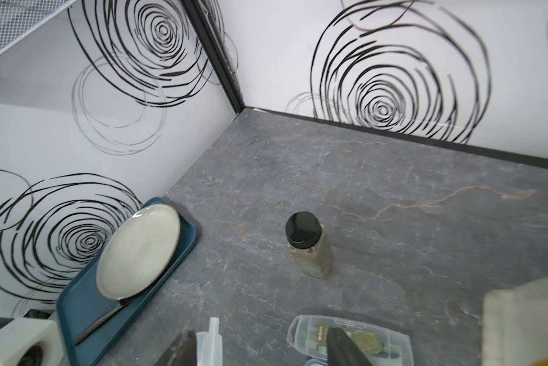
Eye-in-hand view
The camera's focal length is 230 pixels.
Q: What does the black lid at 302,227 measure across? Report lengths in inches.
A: It measures about 1.6 in.
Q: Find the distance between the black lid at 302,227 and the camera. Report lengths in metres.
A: The camera is 0.275 m from the black lid at 302,227.
